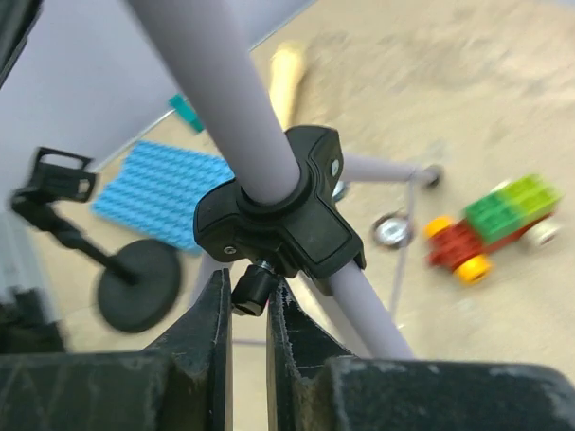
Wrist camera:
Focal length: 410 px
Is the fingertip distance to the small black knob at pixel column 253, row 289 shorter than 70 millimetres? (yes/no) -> Yes
